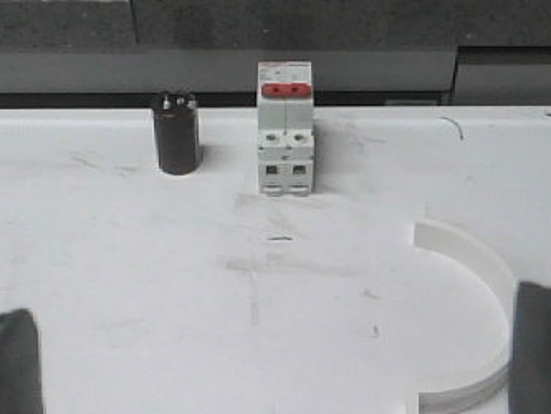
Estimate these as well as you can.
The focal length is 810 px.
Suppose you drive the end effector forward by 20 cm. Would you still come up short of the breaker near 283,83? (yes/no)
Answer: yes
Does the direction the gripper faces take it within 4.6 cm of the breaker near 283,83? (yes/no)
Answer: no
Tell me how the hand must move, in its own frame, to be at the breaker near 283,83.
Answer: 0.5 cm right, then 7.2 cm down, then 39.0 cm forward
